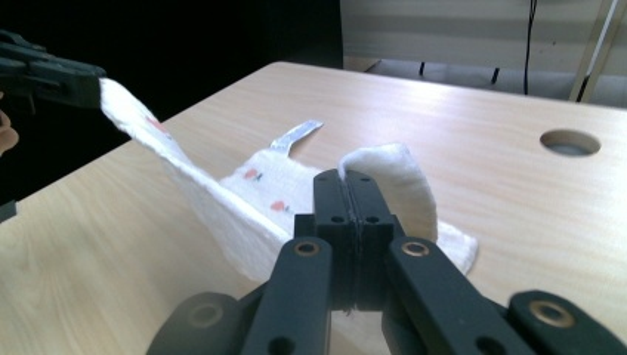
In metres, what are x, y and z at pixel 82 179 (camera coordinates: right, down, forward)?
(-0.339, 0.004, 0.469)

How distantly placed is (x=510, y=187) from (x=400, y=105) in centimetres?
19.9

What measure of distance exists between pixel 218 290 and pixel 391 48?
1.587 metres

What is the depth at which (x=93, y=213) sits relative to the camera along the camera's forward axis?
15.63 inches

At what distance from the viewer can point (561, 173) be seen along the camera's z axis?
0.974ft

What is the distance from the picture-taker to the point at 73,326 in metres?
0.272

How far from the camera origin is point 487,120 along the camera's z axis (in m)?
0.384

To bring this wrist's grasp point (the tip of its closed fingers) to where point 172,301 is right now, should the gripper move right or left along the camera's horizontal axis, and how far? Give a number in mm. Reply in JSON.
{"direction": "left", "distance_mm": 128}

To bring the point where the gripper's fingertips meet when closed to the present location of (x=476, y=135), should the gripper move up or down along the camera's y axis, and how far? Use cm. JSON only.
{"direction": "up", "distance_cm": 5.4}

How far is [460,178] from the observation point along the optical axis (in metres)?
0.318

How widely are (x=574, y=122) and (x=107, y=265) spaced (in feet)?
1.695

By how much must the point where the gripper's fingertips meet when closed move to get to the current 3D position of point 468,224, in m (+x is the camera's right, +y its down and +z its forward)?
(0.124, 0.034, 0.163)

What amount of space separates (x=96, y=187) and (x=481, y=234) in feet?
1.559

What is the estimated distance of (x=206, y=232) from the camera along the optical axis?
0.328 m

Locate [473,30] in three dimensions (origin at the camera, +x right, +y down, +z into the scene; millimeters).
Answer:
(659, -601, 1307)

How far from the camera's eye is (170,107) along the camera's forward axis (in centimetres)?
114.6

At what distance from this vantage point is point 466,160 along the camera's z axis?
1.105 ft

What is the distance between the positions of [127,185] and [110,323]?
21.4cm

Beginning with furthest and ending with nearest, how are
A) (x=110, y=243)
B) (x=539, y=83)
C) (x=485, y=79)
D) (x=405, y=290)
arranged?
(x=485, y=79)
(x=539, y=83)
(x=110, y=243)
(x=405, y=290)

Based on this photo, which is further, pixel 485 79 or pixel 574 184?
pixel 485 79

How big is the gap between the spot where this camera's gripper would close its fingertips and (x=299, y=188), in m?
0.239

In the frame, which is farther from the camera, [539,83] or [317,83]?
[539,83]

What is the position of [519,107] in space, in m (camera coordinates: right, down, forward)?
(0.253, -0.086, 0.391)

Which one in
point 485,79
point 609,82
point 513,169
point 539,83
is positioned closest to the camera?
point 513,169

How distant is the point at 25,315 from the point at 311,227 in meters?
0.353

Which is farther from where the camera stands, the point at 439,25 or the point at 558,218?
the point at 439,25

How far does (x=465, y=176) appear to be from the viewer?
31.9 cm
